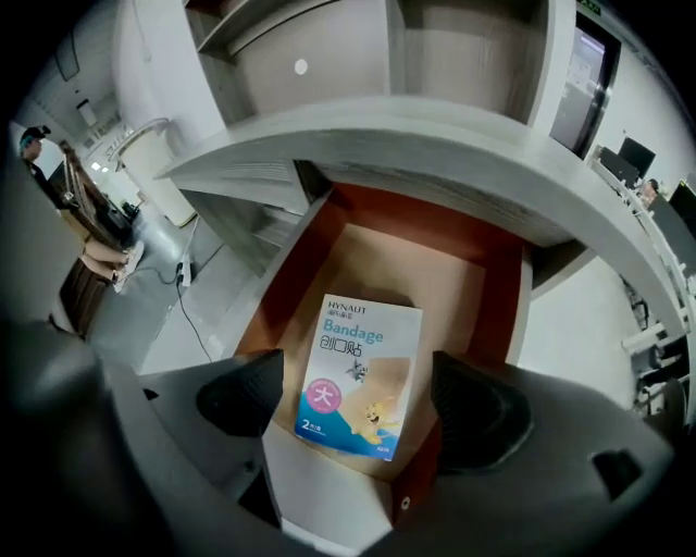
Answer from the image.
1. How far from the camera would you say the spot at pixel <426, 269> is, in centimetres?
15.2 cm
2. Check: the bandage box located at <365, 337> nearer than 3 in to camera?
No
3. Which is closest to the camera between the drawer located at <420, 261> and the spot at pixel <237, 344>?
The spot at pixel <237, 344>
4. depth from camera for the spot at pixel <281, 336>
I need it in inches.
6.2 in
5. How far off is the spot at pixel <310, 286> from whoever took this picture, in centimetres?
17.1 cm
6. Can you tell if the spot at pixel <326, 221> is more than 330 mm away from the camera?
No
